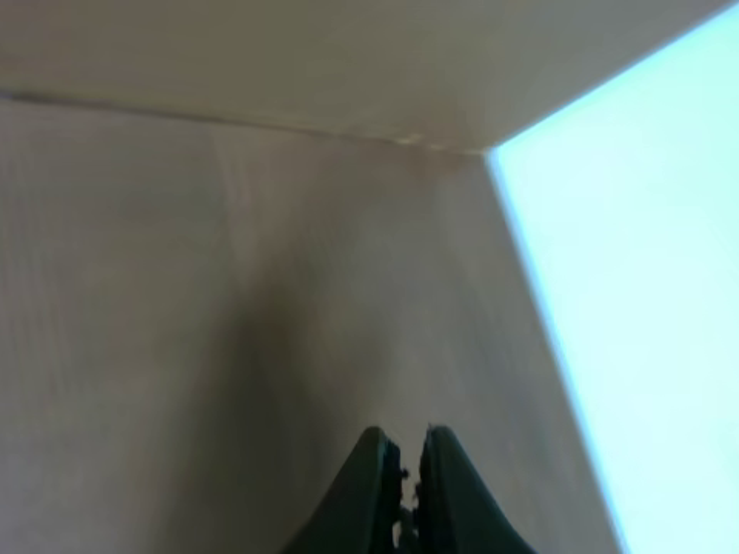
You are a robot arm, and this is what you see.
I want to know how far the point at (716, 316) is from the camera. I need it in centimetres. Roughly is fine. 43 centimetres
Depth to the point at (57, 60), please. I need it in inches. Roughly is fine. 11 inches
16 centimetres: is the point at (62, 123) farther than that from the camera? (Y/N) Y
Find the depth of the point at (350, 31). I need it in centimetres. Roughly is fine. 31 centimetres
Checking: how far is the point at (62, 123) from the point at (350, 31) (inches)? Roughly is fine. 7 inches
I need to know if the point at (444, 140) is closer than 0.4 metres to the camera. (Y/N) N
